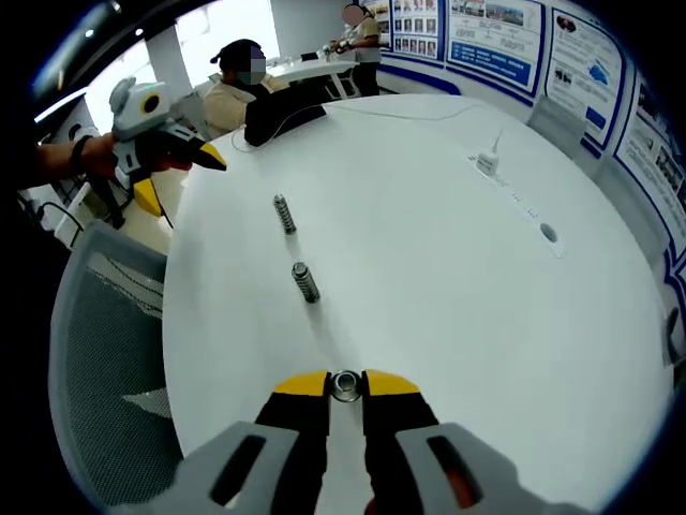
**Question:** Where along the depth axis is the surface at x=491, y=320, counting from the camera? (Unit: cm) No need to be exact.
**Answer:** 20 centimeters

**Question:** Depth reading at the surface at x=432, y=306? (Unit: cm) No need to be exact.
**Answer:** 22 centimeters

**Question:** Quick one: the surface at x=507, y=376 or the surface at x=518, y=322, which is farther out from the camera?
**Answer:** the surface at x=518, y=322

**Question:** From where the camera stands, is the surface at x=303, y=234 or the surface at x=238, y=295 closer?
**Answer:** the surface at x=238, y=295

**Question:** Work out how far the surface at x=251, y=256 is from the camera's viewpoint. (Unit: cm) No need to be exact.
**Answer:** 27 centimeters

**Question:** Find the real distance, not the image one, between the surface at x=507, y=376 and the surface at x=518, y=322. (Unit: cm) No need to be exact.
**Answer:** 6 centimeters

